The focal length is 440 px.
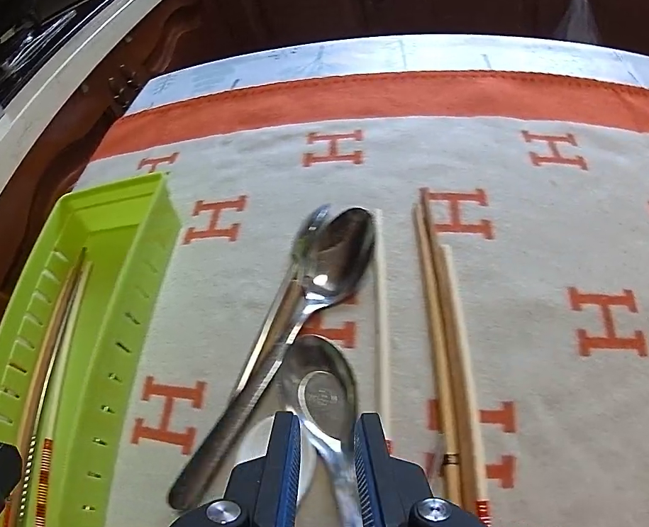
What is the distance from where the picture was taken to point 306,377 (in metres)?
0.23

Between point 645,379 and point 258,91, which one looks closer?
point 645,379

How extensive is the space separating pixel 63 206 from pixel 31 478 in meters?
0.22

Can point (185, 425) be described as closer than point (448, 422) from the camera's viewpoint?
No

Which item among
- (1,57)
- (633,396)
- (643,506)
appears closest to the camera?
(643,506)

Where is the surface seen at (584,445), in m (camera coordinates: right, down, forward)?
(0.134, 0.089, 0.180)

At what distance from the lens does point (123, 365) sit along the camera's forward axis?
249 millimetres

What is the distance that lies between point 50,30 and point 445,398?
0.81 metres

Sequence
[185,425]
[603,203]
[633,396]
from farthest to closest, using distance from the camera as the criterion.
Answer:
[603,203]
[185,425]
[633,396]

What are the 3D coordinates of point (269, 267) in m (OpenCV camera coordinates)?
(-0.036, 0.003, 0.287)

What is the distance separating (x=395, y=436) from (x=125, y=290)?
0.18 metres

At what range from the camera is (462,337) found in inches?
8.88

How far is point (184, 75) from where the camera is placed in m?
0.51

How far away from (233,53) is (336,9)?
0.822 ft

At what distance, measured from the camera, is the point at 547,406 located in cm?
19.7

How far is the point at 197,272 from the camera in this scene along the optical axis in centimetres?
30.0

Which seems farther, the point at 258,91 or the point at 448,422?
the point at 258,91

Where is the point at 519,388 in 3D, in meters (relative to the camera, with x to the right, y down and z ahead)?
(0.103, 0.063, 0.206)

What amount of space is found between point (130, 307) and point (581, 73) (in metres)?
0.46

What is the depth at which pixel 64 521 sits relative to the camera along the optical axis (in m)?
0.17

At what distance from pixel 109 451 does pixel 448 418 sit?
19.9 cm

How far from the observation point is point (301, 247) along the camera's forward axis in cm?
28.2

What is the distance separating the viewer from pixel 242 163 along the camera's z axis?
0.36 metres
